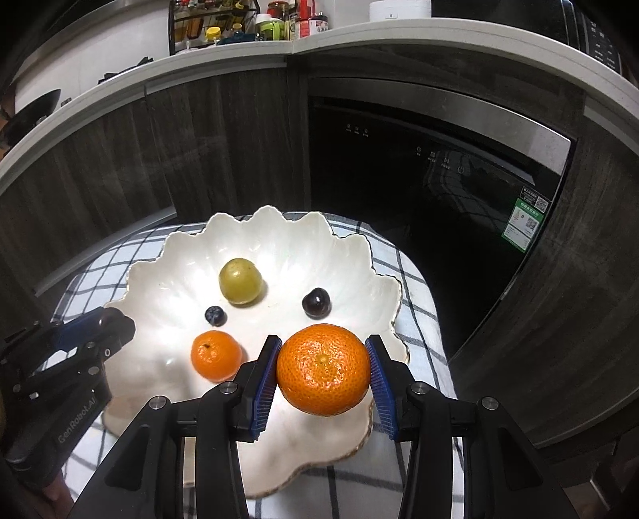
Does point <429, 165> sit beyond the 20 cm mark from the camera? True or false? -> true
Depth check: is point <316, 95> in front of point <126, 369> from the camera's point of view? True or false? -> false
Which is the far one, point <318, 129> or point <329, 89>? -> point <318, 129>
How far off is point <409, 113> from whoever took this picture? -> 33.0 cm
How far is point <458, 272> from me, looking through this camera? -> 39.6 cm
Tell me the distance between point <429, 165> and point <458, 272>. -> 19.4 cm
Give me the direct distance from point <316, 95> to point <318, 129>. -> 9.6 cm
